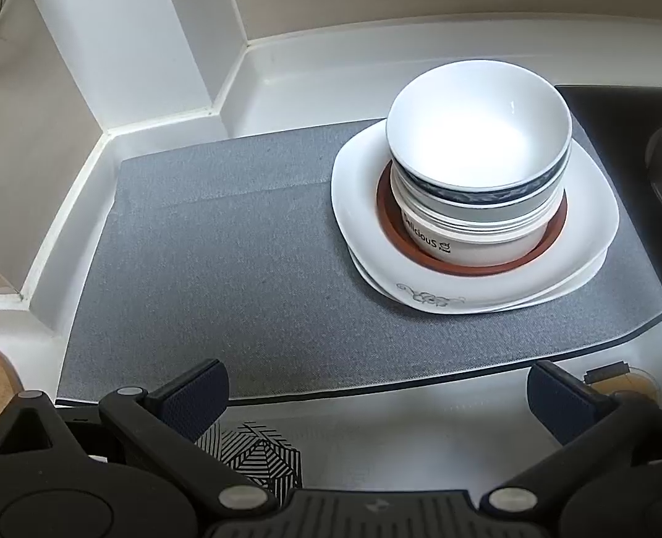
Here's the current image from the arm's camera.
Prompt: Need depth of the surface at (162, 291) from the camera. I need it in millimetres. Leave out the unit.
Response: 352

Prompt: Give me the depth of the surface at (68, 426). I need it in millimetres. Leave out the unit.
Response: 86

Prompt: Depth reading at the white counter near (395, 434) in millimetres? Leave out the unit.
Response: 250

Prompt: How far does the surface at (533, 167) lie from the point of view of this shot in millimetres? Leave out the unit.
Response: 224

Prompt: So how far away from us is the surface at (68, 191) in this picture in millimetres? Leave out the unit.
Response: 398

